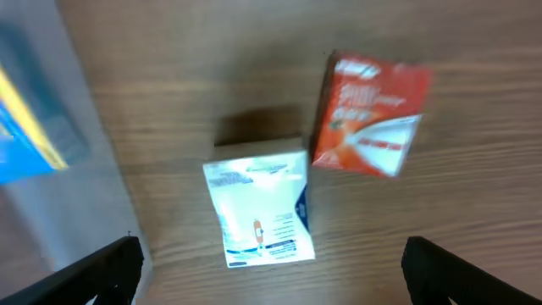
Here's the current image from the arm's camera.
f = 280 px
> The red box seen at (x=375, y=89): how far above or below the gripper axis, as the wrist camera sees it?
1. 1.2 inches up 2. 1.2 inches down
1
> From the tips of the fingers, how far forward along the approach axis is the red box?
1. 4.9 inches 2. 7.5 inches 3. 11.6 inches
1
> Can you see if the red box is left of the fingertips?
1. No 2. Yes
1
